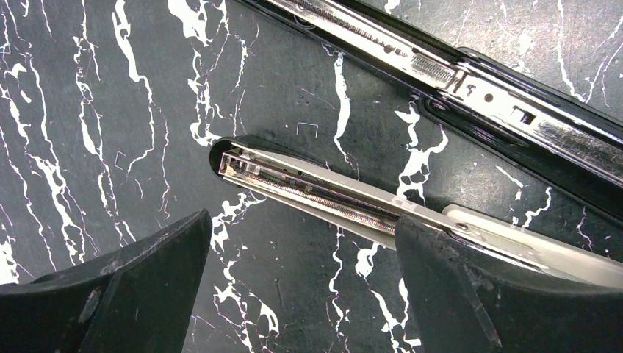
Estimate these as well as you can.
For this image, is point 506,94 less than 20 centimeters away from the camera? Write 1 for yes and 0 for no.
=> 1
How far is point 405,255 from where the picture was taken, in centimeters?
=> 13.3 centimeters.
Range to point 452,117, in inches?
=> 6.4 inches.
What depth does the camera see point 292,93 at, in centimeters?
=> 18.9 centimeters.
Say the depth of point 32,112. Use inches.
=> 9.9 inches.
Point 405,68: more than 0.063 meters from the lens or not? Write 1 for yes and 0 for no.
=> 1
